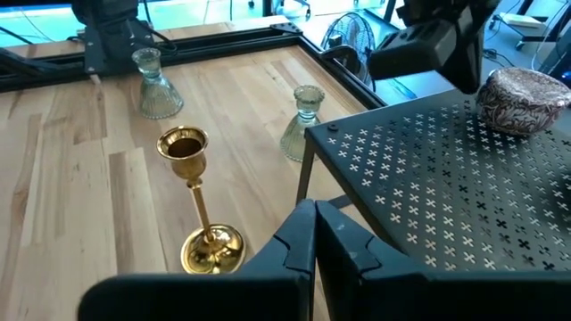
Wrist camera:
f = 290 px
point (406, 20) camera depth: 0.23 m
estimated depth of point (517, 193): 0.21 m
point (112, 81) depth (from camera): 0.52 m
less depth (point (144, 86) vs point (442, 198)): point (442, 198)
